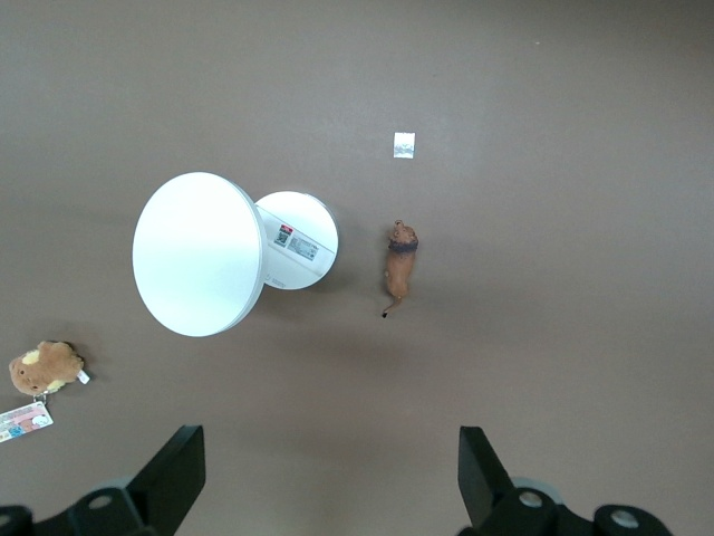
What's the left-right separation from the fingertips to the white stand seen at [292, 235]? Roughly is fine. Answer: left by 0.07 metres
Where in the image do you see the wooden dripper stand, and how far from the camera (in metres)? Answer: not in the image
